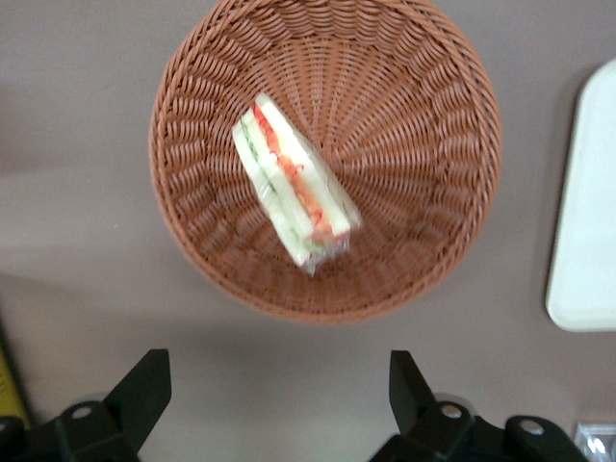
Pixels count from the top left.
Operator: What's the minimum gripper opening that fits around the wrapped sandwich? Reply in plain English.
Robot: I'd say 2.2 in.
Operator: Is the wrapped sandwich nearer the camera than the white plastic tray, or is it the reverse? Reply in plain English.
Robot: It looks like the wrapped sandwich is nearer.
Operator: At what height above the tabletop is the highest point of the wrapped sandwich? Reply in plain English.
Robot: It reaches 5.1 in.
